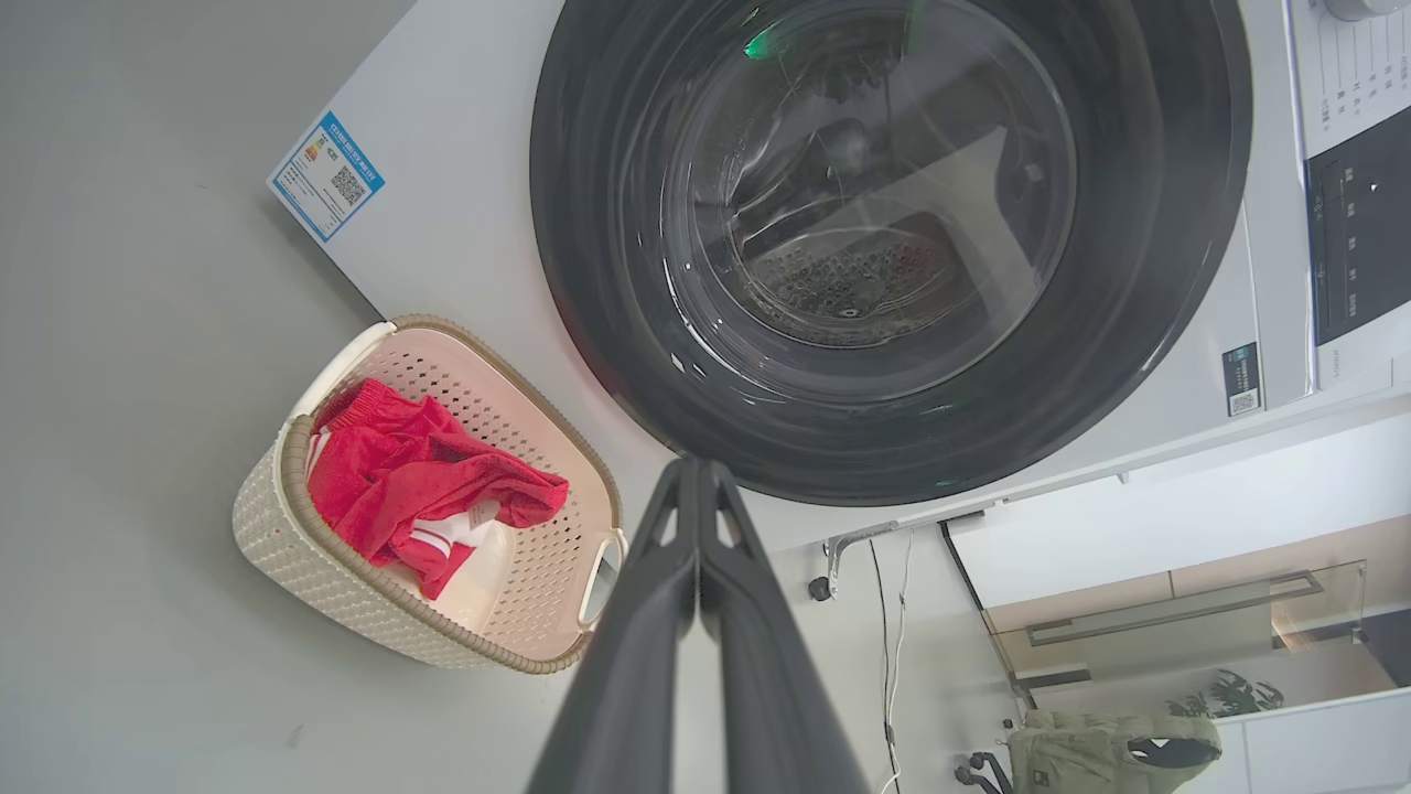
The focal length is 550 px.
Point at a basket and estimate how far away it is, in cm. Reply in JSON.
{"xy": [507, 619], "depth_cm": 51.4}
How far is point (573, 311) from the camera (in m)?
0.451
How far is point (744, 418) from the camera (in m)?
0.479
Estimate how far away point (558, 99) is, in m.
0.378
